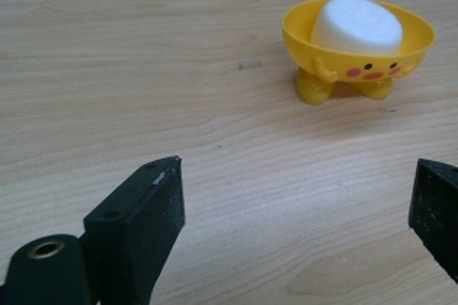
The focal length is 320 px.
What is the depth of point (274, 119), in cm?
24.6
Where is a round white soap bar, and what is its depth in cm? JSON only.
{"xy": [356, 28], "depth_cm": 22.1}
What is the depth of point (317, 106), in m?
0.26
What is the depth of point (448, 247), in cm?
8.0
